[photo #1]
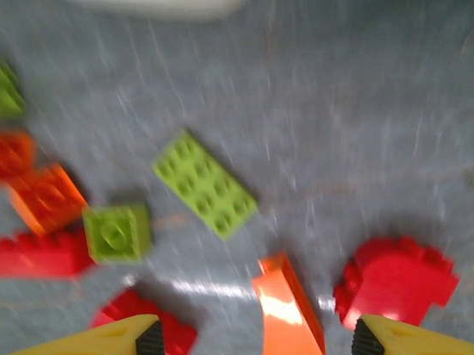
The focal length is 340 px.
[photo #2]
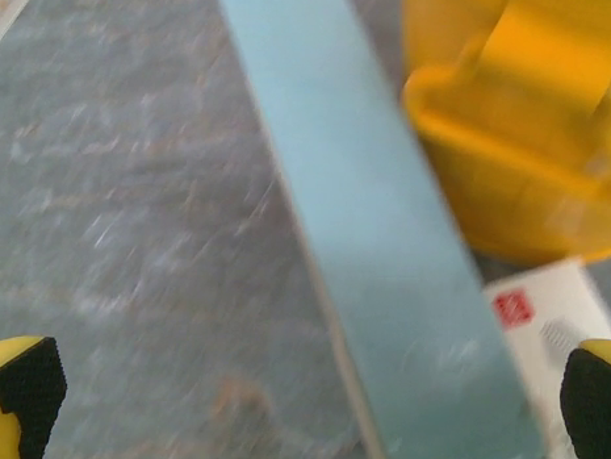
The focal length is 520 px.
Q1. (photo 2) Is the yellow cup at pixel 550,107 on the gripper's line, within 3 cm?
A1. No.

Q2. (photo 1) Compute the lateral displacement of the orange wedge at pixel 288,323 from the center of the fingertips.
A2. Approximately 1.7 cm to the right.

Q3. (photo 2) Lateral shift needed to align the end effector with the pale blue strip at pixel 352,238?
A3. About 0.9 cm to the right.

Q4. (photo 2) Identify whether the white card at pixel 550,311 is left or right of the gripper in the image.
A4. Confirmed: right.

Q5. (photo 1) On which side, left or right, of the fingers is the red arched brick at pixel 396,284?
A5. The red arched brick at pixel 396,284? right.

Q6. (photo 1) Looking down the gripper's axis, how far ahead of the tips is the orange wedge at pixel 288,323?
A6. Approx. 7.4 cm.

